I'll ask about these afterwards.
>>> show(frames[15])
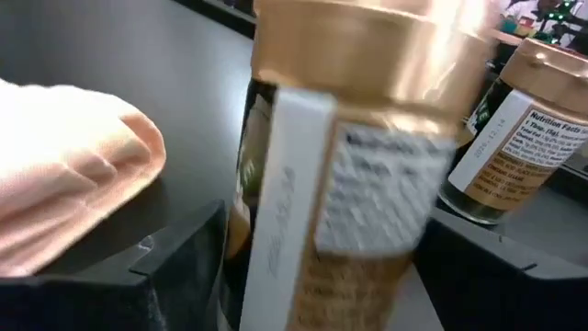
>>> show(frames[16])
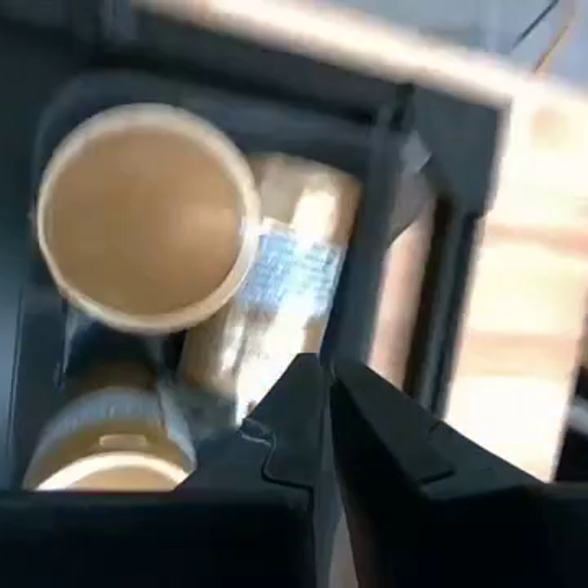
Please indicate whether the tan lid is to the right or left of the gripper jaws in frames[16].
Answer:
left
